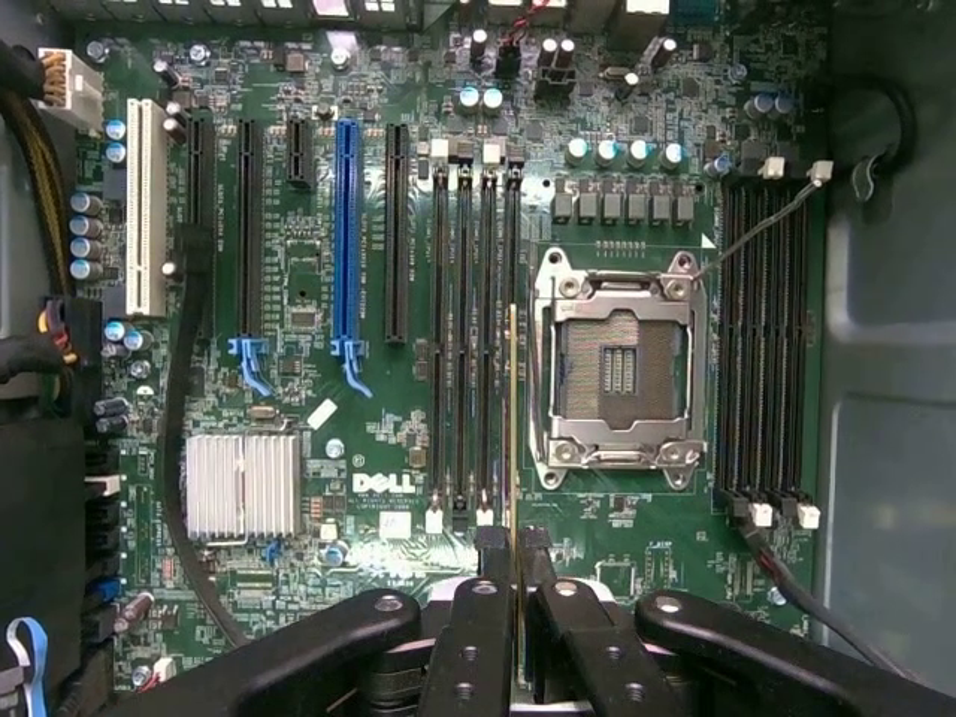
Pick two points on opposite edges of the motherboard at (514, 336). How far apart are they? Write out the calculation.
Physical size ≈ 30.4 cm
Opposite edges: (106, 357), (818, 322)
Size in pixels = sqrt((818 - 106)^2 + (357 - 322)^2) = 713 px
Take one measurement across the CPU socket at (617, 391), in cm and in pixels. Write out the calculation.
Physical size ≈ 8.4 cm
Opposite edges: (617, 469), (619, 271)
Size in pixels = sqrt((619 - 617)^2 + (469 - 271)^2) = 198 px
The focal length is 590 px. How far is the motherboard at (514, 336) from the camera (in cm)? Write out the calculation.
Depth = focal length * physical size / size in pixels = 590 * 30.4 / 713 = 25.2 cm
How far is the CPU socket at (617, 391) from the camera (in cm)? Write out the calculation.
Depth = focal length * physical size / size in pixels = 590 * 8.4 / 198 = 25.0 cm
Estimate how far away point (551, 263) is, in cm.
25.4
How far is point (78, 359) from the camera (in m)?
0.23
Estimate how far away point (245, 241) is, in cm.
24.7
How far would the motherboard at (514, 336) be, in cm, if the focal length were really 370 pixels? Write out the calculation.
Depth = focal length * physical size / size in pixels = 370 * 30.4 / 713 = 15.8 cm
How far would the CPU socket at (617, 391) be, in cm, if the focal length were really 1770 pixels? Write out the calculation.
Depth = focal length * physical size / size in pixels = 1770 * 8.4 / 198 = 75.1 cm
